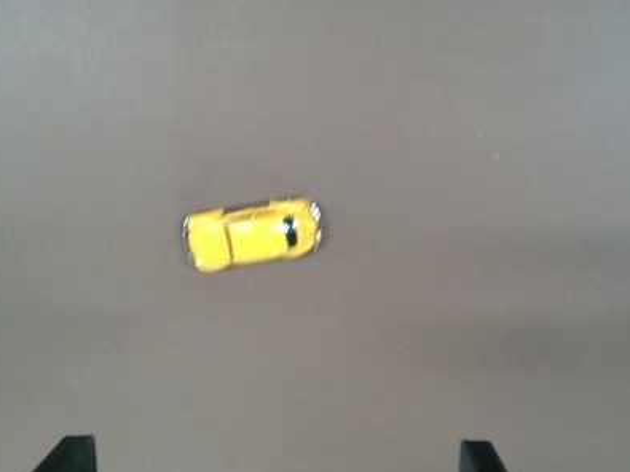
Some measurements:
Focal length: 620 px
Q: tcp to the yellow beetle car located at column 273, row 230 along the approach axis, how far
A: about 325 millimeters
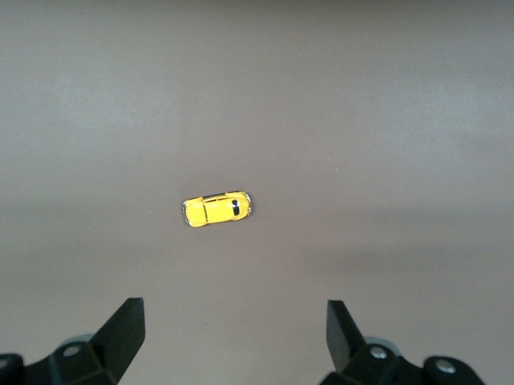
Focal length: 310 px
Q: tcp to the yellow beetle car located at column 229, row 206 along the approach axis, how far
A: about 334 millimeters
